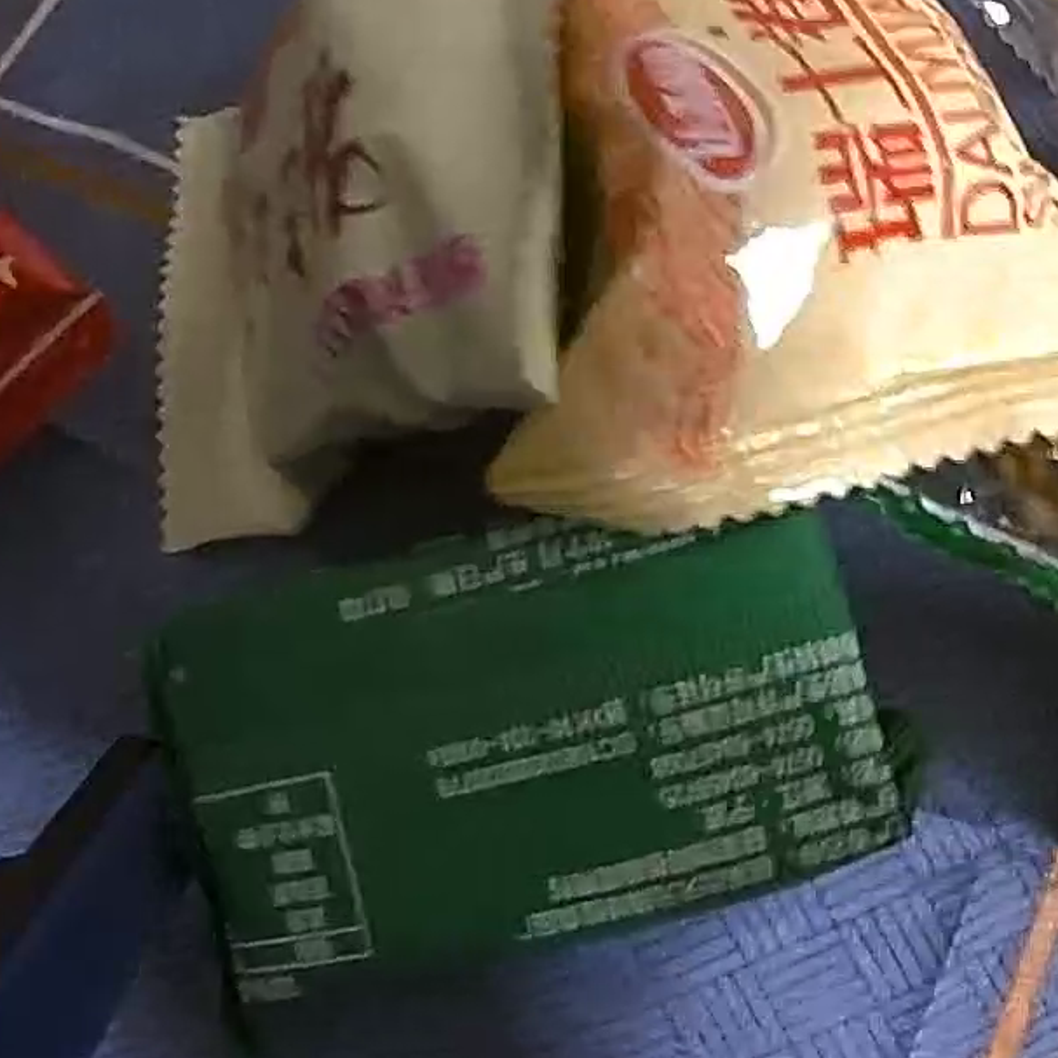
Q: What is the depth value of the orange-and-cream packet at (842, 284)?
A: Around 8.8 centimeters
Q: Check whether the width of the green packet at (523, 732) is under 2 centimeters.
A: No
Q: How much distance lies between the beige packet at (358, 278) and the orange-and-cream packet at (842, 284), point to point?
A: Around 4.1 centimeters
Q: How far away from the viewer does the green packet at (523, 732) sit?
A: Around 9.4 centimeters
